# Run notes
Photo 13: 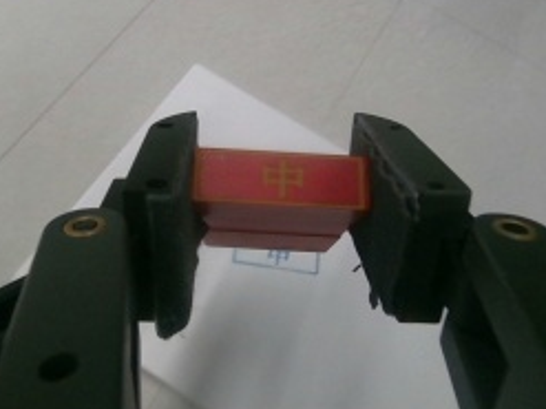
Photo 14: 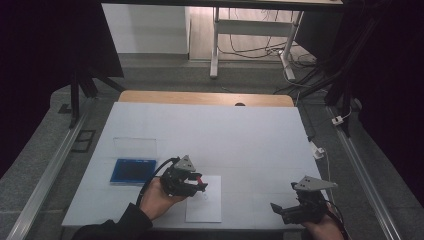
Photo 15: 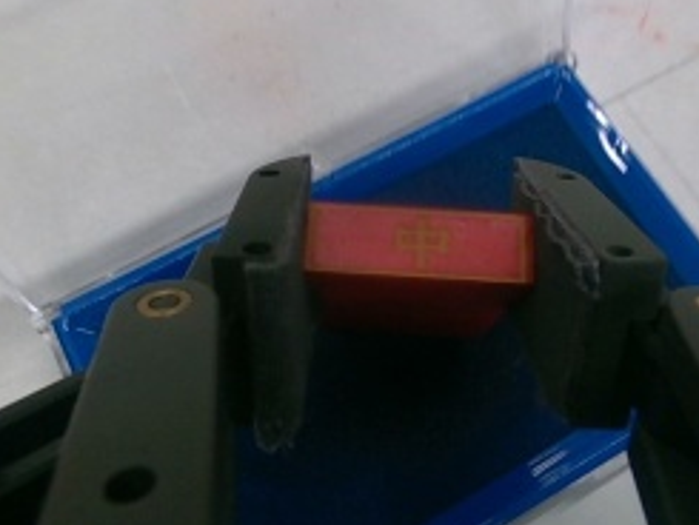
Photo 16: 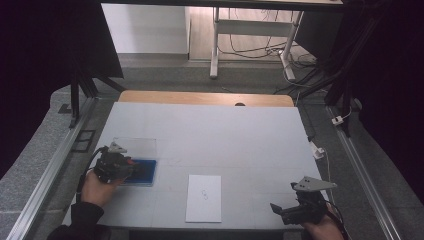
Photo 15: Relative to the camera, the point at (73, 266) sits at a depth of 154 millimeters.
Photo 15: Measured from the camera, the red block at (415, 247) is 89 millimeters away.
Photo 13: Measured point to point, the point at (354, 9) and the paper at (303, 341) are 153 millimeters apart.
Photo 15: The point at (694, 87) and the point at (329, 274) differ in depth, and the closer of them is the point at (329, 274).
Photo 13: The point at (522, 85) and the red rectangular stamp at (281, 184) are 190 millimeters apart.
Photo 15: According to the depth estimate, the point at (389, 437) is 125 millimeters from the camera.
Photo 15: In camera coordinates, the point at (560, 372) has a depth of 85 millimeters.
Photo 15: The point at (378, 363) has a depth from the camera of 130 millimeters.
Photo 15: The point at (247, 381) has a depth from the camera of 83 millimeters.
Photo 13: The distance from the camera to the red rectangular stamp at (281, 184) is 82 millimeters.
